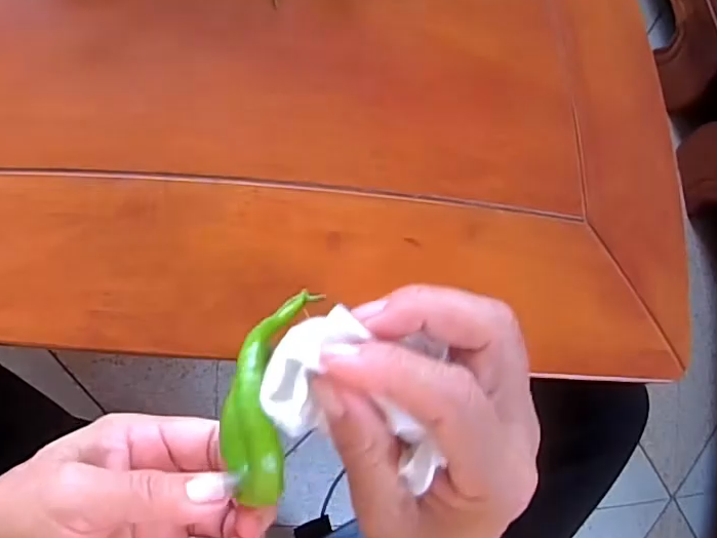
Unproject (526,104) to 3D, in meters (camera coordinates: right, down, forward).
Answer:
(0.104, -0.095, 0.358)

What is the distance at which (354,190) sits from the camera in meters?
0.316

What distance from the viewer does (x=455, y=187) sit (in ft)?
1.091

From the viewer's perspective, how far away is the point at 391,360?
18.2 centimetres

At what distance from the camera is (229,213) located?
11.61 inches

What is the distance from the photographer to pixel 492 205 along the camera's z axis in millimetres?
335

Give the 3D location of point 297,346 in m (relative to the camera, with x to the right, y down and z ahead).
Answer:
(-0.019, 0.023, 0.193)

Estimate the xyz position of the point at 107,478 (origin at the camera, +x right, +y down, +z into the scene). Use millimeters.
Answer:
(-83, 72, 194)

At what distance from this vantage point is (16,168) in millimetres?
274

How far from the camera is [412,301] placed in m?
0.191

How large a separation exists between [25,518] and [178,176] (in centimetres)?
17.5

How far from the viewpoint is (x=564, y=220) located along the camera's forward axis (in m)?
0.347

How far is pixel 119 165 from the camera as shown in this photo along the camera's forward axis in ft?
0.944
